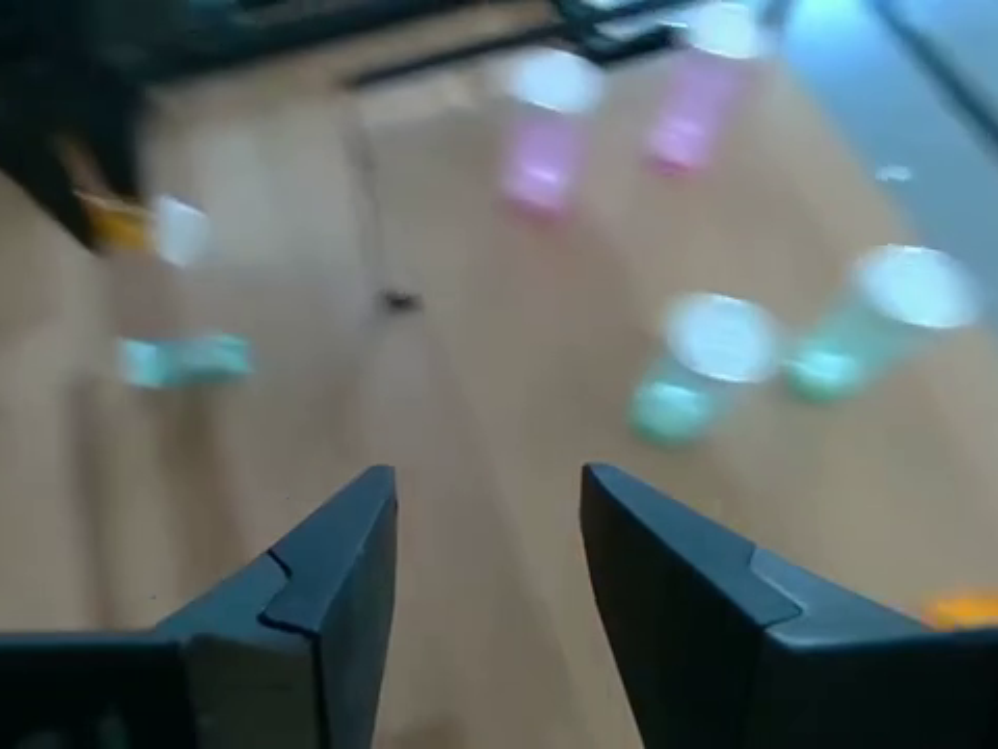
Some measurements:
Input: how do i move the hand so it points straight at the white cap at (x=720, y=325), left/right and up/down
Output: right: 6.7 cm, then up: 0.4 cm
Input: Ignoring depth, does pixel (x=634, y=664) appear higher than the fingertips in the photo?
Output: no
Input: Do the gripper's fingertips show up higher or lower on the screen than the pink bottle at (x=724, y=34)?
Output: lower
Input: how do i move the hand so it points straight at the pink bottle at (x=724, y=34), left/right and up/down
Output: right: 8.8 cm, then up: 8.5 cm
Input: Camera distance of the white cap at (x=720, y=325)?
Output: ~18.3 cm
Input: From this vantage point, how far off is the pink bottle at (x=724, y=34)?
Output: ~23.0 cm
